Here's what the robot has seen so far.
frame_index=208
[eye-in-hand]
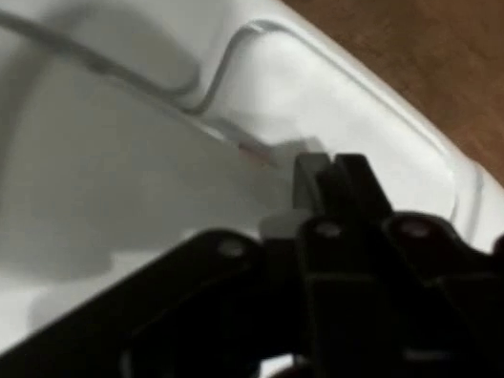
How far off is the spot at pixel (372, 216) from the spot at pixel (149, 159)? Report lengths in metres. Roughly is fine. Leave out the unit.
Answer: 0.06
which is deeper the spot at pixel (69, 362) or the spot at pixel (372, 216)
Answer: spot at pixel (372, 216)
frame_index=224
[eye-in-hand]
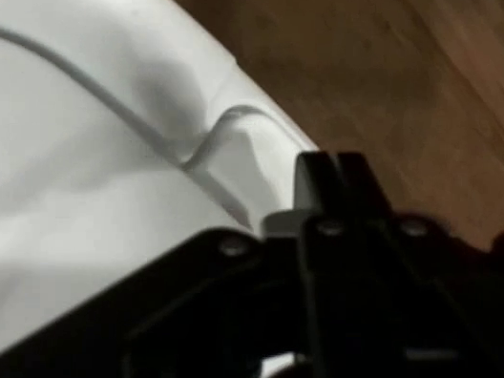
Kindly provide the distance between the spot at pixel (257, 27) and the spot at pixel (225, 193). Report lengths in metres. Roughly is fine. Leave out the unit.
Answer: 0.72
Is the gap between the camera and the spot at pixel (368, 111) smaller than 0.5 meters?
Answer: No.
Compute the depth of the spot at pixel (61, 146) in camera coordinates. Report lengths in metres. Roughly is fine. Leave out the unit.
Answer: 0.19
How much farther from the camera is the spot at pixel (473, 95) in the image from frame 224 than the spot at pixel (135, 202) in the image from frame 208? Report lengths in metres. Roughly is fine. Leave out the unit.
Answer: 0.92
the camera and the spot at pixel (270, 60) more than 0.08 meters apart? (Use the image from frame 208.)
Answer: Yes.
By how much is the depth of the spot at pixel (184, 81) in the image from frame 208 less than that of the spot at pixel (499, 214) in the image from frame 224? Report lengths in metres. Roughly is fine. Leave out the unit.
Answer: 0.95
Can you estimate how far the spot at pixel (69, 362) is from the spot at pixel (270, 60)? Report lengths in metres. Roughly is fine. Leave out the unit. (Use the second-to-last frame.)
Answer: 0.10
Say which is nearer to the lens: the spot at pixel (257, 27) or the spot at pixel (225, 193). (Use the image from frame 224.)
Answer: spot at pixel (225, 193)
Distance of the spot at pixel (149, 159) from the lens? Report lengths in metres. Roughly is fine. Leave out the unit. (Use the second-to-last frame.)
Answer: 0.17
